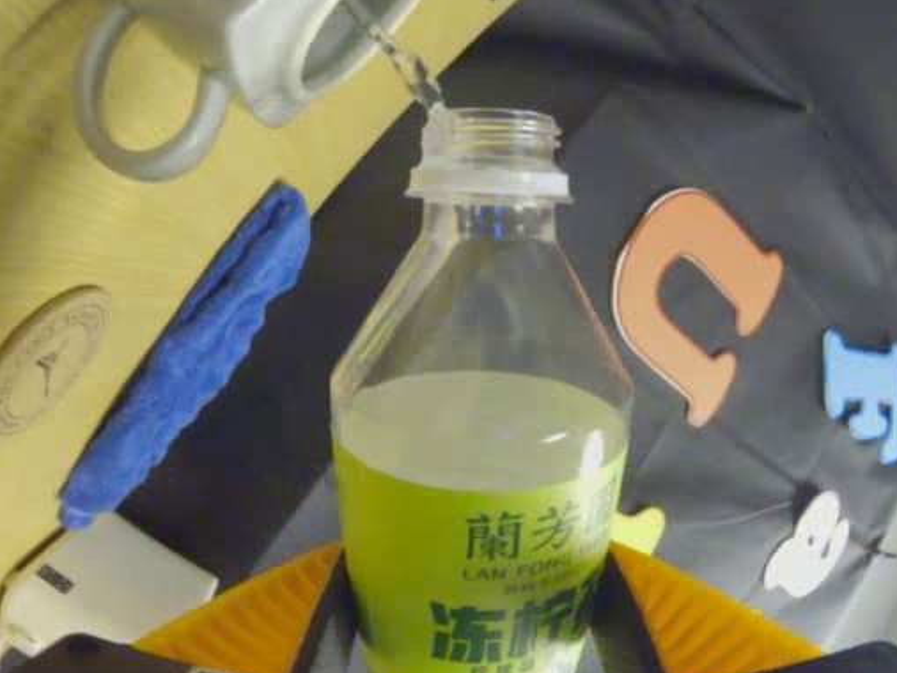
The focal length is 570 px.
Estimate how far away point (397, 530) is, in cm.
9.7
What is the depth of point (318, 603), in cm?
10.1
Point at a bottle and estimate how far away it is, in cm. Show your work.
Position in the image: (475, 383)
Endpoints: (334, 438), (626, 438)
Apparent size = 626 - 334 = 292 px
Real size ≈ 5.5 cm
Depth = focal length · real size / apparent size = 570 · 5.5 / 292 = 10.7 cm
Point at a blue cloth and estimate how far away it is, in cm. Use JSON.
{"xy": [201, 333], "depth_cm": 33.5}
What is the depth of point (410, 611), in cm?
10.1
